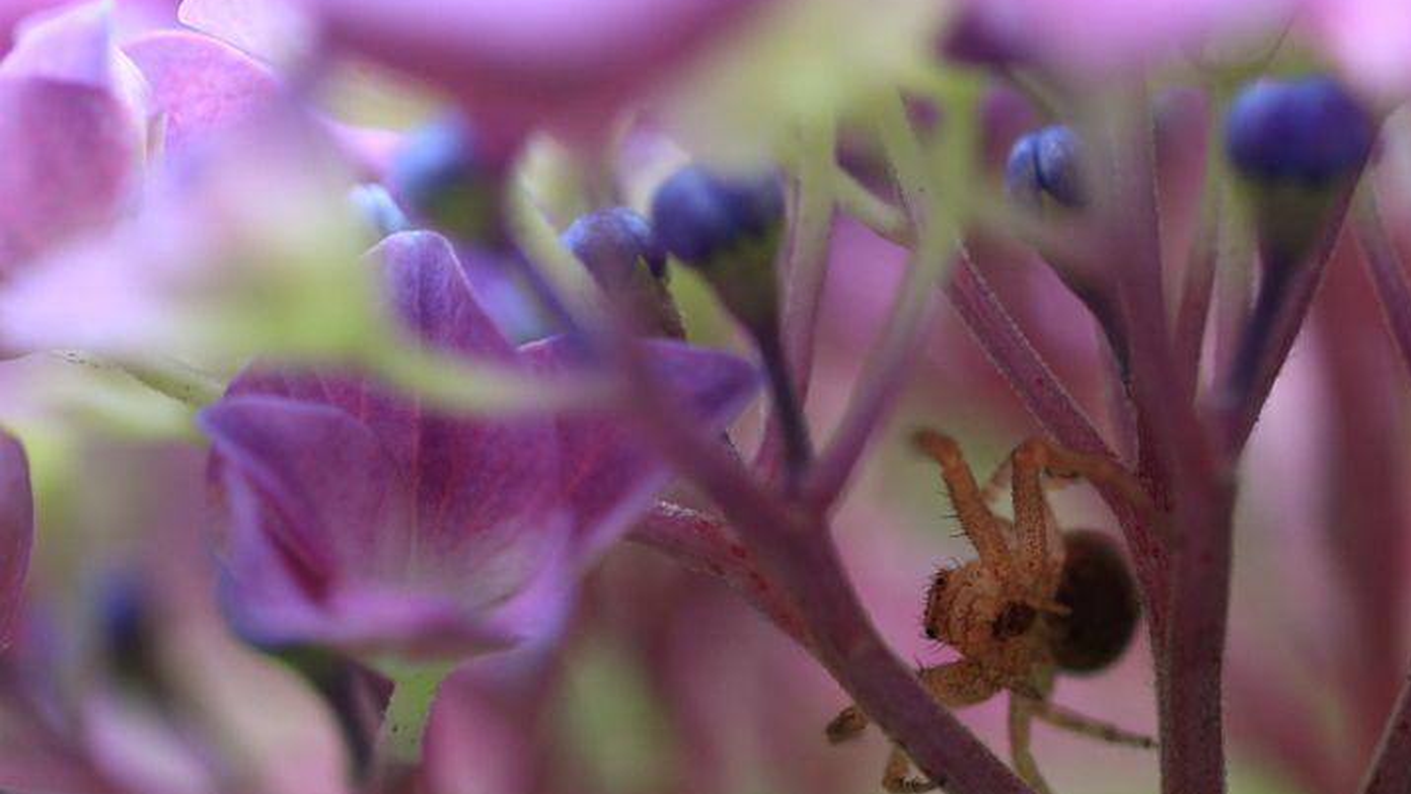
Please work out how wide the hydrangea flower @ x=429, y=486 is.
I'd estimate 1.5 cm.
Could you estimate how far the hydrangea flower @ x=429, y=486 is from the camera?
7.9 cm or so.
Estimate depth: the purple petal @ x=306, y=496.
Maybe 7.6 cm.
